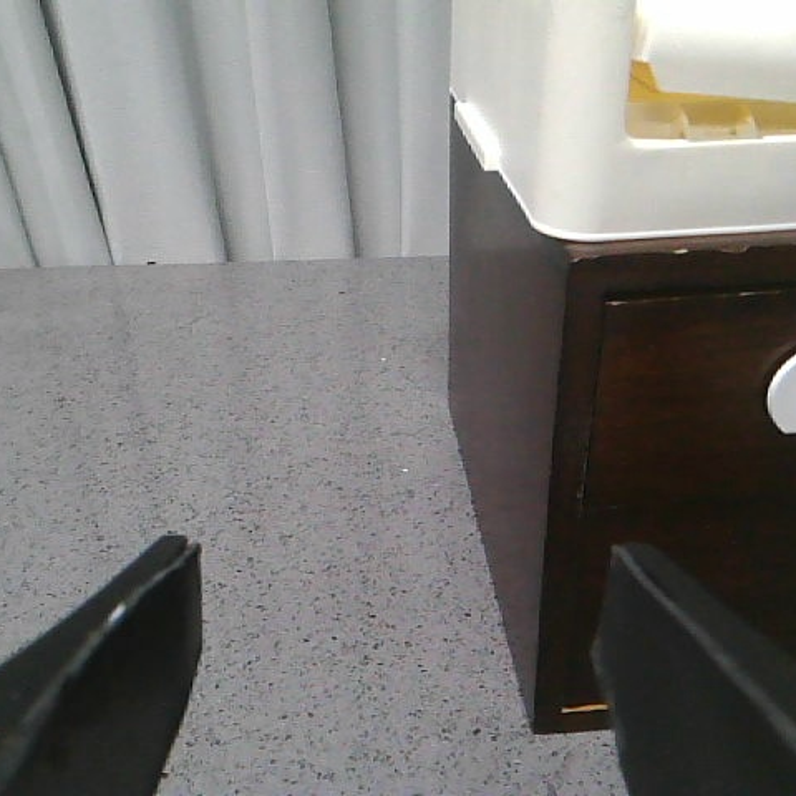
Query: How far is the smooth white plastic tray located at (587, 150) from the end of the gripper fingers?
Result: approximately 156 mm
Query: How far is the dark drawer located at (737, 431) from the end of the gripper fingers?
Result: approximately 185 mm
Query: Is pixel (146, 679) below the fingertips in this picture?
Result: yes
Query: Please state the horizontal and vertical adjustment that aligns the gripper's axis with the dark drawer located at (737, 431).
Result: right by 110 mm, then down by 42 mm
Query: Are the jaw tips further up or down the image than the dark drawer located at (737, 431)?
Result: down
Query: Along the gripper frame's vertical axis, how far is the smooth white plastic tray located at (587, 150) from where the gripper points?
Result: up by 48 mm
